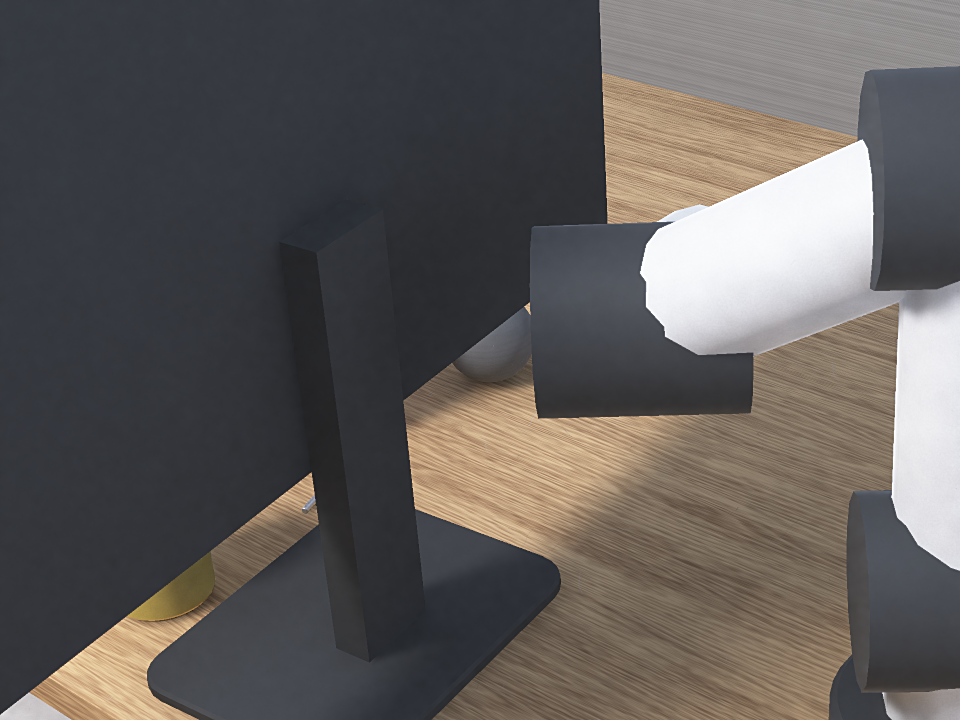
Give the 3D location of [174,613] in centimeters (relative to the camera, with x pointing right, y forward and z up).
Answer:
(-18.7, 113.9, -15.5)

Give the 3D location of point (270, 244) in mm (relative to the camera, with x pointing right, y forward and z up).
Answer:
(-107, 953, 59)

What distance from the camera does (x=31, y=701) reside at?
2024mm

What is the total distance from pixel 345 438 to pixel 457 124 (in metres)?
0.196

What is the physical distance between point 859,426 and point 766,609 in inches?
8.28

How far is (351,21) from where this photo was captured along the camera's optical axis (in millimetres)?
961

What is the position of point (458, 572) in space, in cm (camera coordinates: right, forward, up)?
(-1.3, 114.9, -13.1)

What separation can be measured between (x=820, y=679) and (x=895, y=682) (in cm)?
14.0

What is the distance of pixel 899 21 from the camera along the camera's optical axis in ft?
5.212

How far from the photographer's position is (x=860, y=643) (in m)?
0.943

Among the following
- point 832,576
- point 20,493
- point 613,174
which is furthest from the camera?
point 613,174

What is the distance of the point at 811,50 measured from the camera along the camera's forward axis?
5.450ft

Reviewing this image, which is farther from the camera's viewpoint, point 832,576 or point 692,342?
point 832,576

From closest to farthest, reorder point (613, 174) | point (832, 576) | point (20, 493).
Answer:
point (20, 493), point (832, 576), point (613, 174)

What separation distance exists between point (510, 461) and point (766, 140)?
54.4 centimetres

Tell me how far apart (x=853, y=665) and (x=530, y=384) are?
40.4 cm

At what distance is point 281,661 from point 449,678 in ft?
0.333

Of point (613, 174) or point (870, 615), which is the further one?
point (613, 174)

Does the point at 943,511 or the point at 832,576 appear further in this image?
the point at 832,576

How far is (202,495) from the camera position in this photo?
95.9 cm

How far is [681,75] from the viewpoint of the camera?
1.772m

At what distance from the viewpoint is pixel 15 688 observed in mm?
881

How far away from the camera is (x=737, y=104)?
174.3cm
